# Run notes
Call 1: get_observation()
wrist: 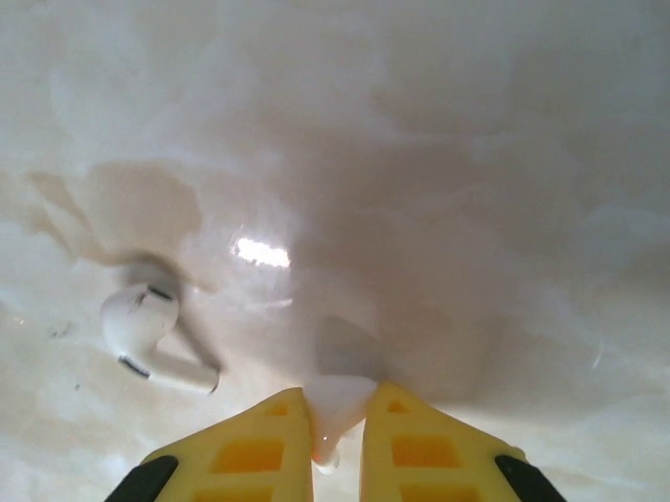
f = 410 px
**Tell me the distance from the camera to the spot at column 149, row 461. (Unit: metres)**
0.062

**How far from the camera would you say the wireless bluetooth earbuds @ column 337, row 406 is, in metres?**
0.085

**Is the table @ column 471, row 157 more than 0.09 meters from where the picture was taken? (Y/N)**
N.

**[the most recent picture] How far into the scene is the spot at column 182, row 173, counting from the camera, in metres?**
0.079

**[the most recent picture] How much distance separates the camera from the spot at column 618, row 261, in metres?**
0.070

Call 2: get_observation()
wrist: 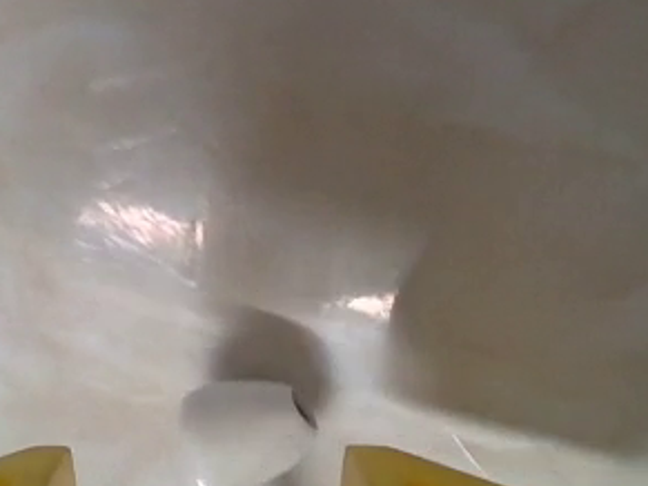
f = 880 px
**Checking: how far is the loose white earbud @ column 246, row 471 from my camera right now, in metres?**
0.104

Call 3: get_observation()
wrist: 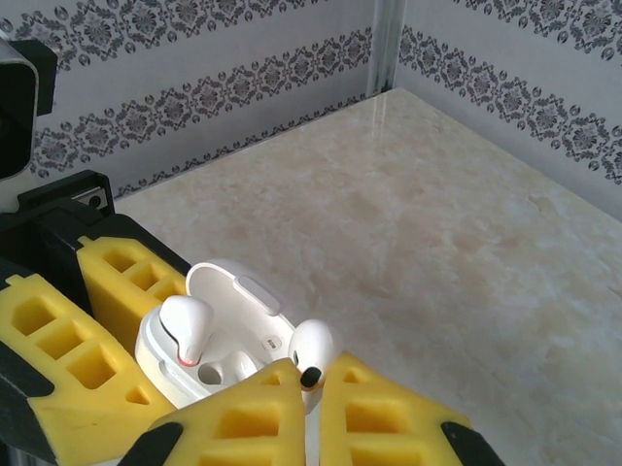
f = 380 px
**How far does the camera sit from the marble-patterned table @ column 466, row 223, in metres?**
0.522

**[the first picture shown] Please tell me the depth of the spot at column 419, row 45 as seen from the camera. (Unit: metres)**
0.061

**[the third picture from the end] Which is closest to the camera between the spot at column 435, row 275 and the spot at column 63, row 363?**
spot at column 435, row 275

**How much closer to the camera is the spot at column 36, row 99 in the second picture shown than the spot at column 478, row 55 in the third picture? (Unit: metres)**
0.507

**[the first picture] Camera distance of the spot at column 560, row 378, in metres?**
0.084

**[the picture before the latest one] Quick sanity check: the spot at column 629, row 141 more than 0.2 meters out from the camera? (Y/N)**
N.

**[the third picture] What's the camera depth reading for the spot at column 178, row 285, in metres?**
0.137

